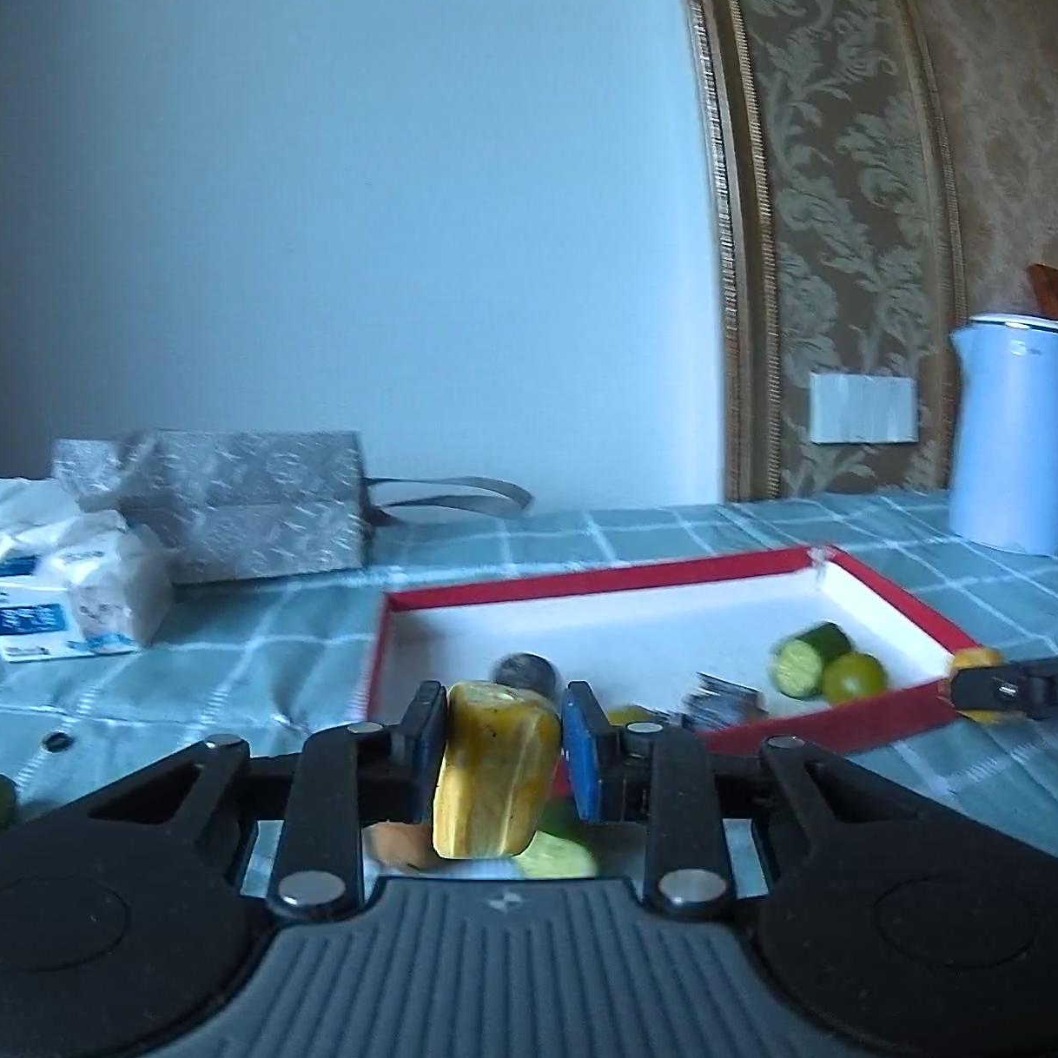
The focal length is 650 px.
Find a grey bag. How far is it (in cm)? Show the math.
Pixel: (238, 505)
Endpoints: (290, 574), (292, 433)
Span in pixels = sqrt((292 - 290)**2 + (574 - 433)**2) = 141 px
Real span ~ 11.4 cm
Depth = focal length * real span / span in pixels = 650 * 11.4 / 141 = 52.6 cm
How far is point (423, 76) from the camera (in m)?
0.668
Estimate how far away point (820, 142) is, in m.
0.648
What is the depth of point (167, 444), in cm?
49.3
